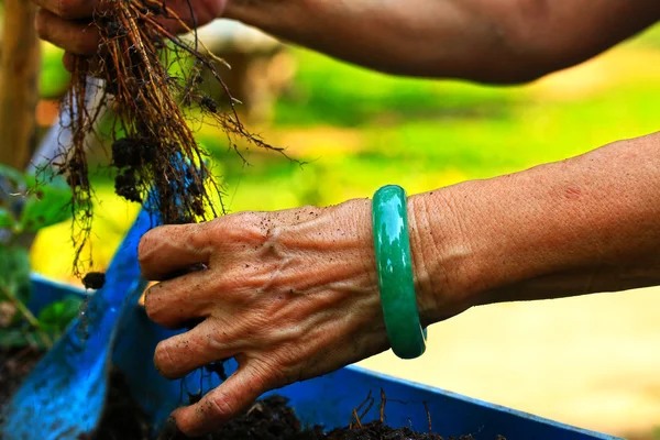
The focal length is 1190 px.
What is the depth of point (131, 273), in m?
0.652
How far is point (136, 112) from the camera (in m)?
0.578
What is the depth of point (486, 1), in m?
0.726
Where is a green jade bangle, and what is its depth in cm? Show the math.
Location: (396, 273)
Opposite edges: (387, 185), (407, 356)
Size in pixels = √((407 - 387)² + (356 - 185)²) = 172 px
Physical size ≈ 7.3 cm
Depth = focal length × physical size / size in pixels = 1190 × 7.3 / 172 = 50.5 cm
